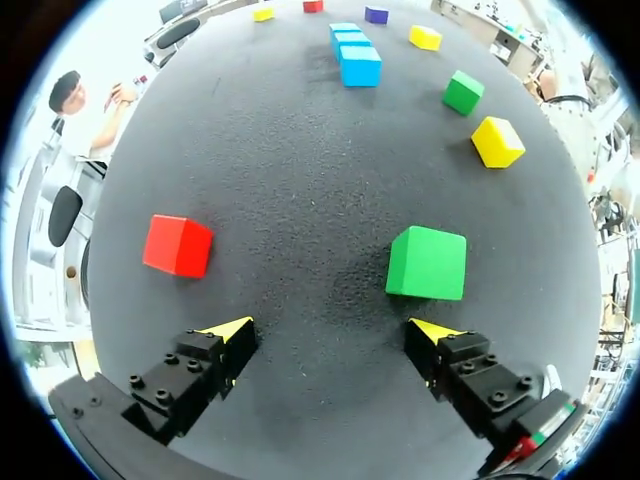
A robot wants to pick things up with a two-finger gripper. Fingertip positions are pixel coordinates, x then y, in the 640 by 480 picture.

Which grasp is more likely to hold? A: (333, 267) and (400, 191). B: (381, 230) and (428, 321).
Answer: B

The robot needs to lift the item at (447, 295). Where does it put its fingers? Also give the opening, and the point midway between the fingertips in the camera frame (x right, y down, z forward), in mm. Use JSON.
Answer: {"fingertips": [[385, 312], [445, 231]], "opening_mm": 57, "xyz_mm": [47, 13, 103]}

